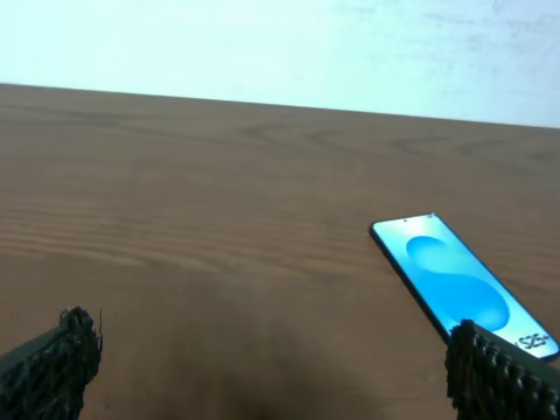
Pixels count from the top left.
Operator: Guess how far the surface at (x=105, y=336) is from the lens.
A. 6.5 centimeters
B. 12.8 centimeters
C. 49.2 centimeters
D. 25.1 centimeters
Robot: D
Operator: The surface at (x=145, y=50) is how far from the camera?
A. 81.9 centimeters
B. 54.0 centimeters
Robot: B
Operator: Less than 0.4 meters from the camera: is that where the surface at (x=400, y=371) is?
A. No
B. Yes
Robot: B
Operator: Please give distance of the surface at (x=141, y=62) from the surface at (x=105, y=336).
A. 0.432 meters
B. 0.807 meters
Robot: A
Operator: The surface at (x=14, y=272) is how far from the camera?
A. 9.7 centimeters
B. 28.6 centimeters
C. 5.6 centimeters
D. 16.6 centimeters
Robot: B
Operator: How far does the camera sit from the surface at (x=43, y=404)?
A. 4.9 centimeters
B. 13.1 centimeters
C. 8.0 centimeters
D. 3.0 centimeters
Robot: C
